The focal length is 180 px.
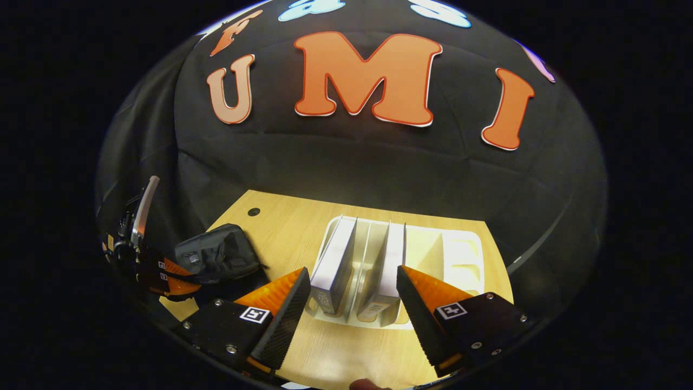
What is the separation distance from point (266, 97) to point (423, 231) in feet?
1.957

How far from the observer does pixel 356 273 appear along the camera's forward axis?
1.404 feet

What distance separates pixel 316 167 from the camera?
57.1 centimetres

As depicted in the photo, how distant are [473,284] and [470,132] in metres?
0.418

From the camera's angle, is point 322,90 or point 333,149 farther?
point 333,149

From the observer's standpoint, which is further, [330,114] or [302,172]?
[302,172]

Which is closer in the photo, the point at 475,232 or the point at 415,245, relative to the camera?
the point at 415,245

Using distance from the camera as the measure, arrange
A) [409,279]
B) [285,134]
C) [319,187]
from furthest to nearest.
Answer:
[319,187] → [285,134] → [409,279]

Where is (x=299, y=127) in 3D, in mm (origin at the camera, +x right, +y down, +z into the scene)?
(-145, -245, 468)

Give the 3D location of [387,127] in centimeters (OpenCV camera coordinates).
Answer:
(10.5, -21.4, 41.3)

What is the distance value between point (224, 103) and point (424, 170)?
739mm

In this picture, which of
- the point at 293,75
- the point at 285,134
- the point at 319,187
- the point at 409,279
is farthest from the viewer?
the point at 319,187

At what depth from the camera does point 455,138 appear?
377 millimetres

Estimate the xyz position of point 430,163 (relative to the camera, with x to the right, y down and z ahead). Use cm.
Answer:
(23.9, -11.8, 45.5)

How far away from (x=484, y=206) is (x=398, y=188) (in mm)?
347

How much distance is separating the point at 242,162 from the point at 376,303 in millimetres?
714

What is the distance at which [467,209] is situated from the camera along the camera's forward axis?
0.538 m

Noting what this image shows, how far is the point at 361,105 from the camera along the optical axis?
382mm

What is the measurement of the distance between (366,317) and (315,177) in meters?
0.509

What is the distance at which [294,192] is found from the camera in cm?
68.4

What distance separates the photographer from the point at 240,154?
1.920 ft

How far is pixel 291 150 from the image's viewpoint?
53.7 cm

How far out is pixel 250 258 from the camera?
15.24 inches
